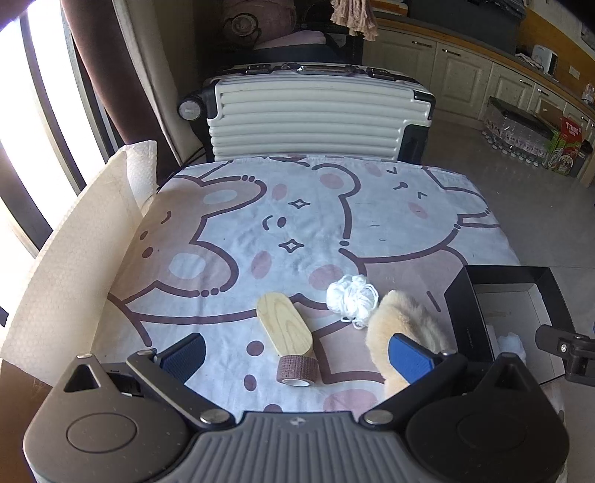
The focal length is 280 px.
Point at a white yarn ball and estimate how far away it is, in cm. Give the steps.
Pixel: (351, 297)
Opposite edges: (340, 318), (364, 276)
Size in pixels = √((364 - 340)² + (318 - 276)²) = 48 px
True size ≈ 6.0 cm
Depth = focal length × true size / size in pixels = 280 × 6.0 / 48 = 35.0 cm
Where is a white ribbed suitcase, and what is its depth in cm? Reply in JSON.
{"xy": [316, 115], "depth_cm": 50.0}
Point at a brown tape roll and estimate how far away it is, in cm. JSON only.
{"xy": [297, 369], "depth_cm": 27.0}
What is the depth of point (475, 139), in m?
1.117
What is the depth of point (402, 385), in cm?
24.6
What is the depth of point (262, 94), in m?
0.460
